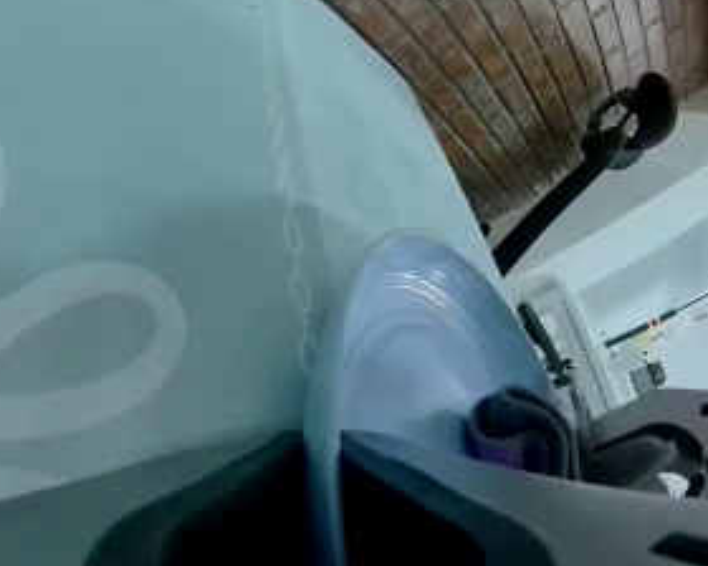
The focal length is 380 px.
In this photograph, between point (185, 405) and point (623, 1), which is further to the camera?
point (623, 1)

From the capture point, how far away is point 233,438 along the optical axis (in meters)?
0.10

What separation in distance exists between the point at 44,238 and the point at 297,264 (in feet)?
0.32

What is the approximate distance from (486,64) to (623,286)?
5.302ft

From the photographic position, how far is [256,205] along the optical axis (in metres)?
0.15

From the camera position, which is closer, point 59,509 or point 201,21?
point 59,509

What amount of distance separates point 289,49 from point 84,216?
24.2 cm

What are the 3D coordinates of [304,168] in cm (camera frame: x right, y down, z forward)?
(-2.6, -6.3, 20.0)

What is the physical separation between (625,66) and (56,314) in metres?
1.06

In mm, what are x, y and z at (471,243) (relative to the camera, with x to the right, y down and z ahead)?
(126, -40, 403)

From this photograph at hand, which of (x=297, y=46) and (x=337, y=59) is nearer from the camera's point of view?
(x=297, y=46)

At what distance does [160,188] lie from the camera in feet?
0.39

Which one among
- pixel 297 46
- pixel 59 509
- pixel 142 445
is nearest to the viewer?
pixel 59 509

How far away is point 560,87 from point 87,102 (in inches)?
35.68

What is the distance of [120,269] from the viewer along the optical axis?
96 mm

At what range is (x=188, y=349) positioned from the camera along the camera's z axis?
10.4cm

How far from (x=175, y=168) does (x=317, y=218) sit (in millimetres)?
78

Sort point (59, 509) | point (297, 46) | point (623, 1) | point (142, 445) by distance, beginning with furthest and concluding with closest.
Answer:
point (623, 1)
point (297, 46)
point (142, 445)
point (59, 509)

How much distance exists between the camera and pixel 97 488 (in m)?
0.07

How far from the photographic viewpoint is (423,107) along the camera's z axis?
27.88 inches

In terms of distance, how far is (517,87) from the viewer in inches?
27.90

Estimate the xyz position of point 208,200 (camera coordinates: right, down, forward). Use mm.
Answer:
(-55, -31, 134)

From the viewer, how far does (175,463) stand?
8.8cm
